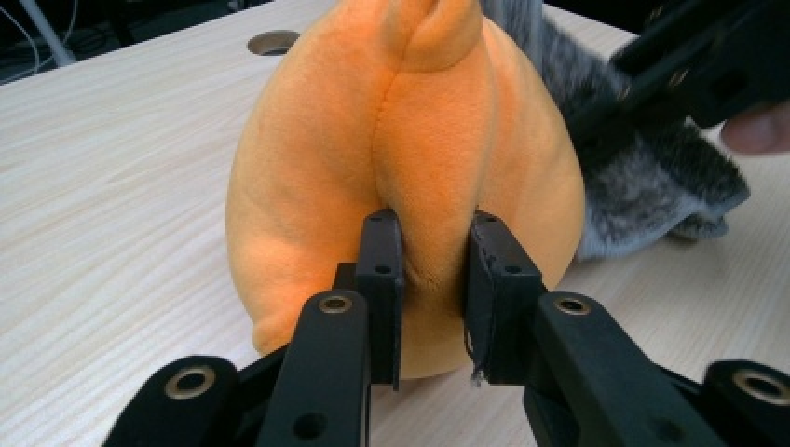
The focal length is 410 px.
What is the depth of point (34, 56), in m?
1.603
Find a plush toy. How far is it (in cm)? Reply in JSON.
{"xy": [410, 168], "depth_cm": 9.1}
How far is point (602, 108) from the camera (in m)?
0.156
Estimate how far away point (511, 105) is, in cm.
10.2
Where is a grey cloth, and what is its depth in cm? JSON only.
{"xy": [643, 176], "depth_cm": 16.1}
